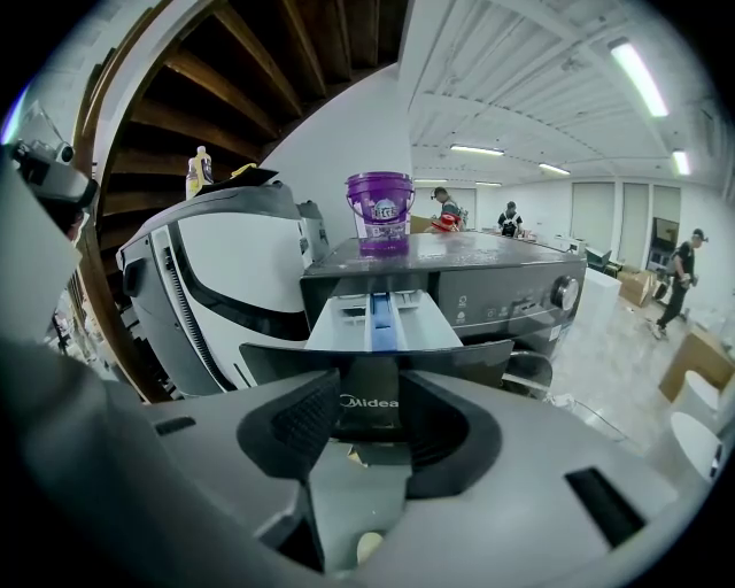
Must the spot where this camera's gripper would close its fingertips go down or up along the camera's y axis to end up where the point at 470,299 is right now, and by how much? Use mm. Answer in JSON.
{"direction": "up", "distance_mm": 39}

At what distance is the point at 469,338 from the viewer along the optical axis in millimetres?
261

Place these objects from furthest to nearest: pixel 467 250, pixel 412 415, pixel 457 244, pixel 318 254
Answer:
pixel 318 254, pixel 457 244, pixel 467 250, pixel 412 415

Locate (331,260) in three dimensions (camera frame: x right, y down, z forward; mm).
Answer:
(-77, -59, 339)

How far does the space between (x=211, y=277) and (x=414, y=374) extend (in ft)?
1.65

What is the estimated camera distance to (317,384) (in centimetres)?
9.0

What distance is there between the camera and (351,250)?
421mm

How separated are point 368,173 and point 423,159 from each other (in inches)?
200.91

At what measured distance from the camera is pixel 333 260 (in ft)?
1.11

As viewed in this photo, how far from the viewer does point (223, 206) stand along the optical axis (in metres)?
0.33

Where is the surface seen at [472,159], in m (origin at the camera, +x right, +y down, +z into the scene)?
(2.722, -3.458, 3.568)

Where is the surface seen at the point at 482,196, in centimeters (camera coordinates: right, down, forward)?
(387.7, -317.5, 493.6)

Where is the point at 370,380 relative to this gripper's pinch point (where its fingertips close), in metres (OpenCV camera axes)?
(0.007, 0.010, 0.005)

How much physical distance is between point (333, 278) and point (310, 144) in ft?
5.65

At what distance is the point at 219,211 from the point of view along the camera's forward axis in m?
0.32

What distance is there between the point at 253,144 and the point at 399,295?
188.1cm

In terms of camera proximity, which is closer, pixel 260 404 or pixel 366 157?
pixel 260 404

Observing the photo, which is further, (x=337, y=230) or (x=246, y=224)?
(x=337, y=230)

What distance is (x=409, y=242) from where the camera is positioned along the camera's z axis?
466 millimetres

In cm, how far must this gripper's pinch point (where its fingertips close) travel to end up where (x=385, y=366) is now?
1.7

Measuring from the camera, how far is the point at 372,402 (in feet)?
0.39

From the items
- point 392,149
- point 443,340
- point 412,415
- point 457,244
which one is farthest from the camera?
point 392,149

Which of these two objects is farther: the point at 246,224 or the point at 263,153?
the point at 263,153

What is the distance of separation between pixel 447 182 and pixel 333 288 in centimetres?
647.6

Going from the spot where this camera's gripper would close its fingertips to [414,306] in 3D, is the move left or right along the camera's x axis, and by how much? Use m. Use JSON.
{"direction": "right", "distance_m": 0.071}

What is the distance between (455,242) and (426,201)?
18.350 feet

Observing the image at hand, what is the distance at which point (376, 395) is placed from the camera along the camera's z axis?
0.12m
